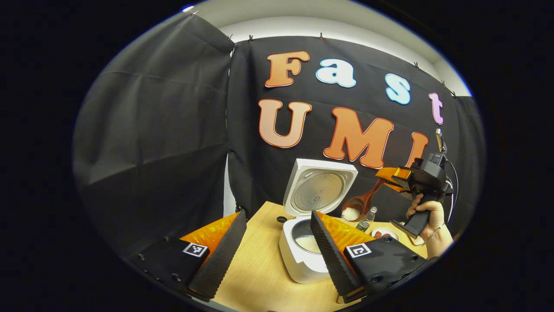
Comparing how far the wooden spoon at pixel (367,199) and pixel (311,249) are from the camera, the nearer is the wooden spoon at pixel (367,199).
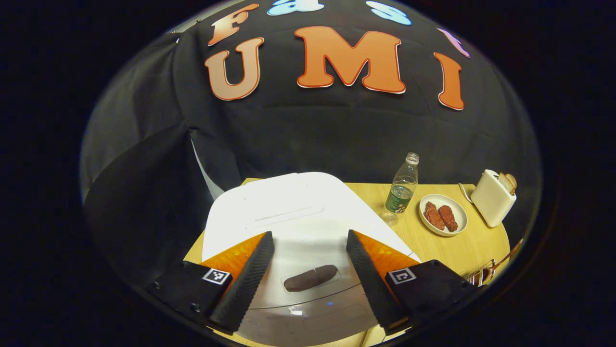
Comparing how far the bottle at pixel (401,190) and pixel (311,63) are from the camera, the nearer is the bottle at pixel (401,190).
